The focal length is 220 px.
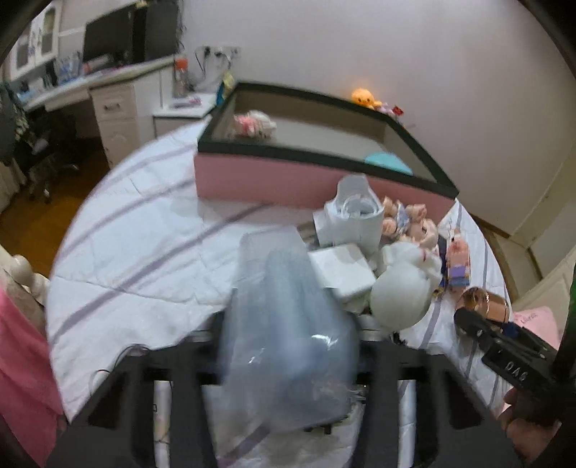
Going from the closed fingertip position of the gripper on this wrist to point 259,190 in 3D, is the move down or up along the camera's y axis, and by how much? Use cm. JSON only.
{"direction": "up", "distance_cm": 7.5}

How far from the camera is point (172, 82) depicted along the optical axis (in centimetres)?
95.1

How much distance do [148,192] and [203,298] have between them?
0.12 meters

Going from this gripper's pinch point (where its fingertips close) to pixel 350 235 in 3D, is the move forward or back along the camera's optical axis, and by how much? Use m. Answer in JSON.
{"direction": "forward", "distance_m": 0.031}

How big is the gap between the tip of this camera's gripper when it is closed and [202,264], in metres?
0.06

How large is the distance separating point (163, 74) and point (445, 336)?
1.44 m

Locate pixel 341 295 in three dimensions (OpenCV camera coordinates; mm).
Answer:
(38, 38, 135)

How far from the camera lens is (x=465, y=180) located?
1419mm

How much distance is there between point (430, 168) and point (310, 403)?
0.999 ft

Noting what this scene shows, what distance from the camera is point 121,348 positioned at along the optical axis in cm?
9.6

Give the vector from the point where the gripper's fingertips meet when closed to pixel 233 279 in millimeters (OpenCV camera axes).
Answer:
(-33, -6, 16)

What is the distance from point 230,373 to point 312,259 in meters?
0.10

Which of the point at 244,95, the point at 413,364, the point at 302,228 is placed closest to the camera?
the point at 413,364

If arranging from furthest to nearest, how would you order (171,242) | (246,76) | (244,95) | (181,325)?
(246,76), (244,95), (171,242), (181,325)

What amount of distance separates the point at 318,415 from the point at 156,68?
133.2cm

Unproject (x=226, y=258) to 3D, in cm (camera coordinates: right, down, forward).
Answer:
(-4.0, 1.6, 15.7)

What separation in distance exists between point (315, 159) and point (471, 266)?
23.9 centimetres

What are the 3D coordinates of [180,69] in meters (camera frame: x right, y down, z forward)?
(-0.591, -0.973, 0.914)

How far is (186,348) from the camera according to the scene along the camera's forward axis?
6.9cm

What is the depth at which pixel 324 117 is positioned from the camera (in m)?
0.35

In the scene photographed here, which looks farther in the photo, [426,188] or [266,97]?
[266,97]

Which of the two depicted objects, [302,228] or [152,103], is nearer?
[302,228]

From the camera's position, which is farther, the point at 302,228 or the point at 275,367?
the point at 302,228

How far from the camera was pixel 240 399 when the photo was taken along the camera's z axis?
0.06 m

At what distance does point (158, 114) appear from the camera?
3.007ft

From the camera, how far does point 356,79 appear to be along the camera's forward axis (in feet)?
3.40

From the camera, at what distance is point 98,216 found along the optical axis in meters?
0.15
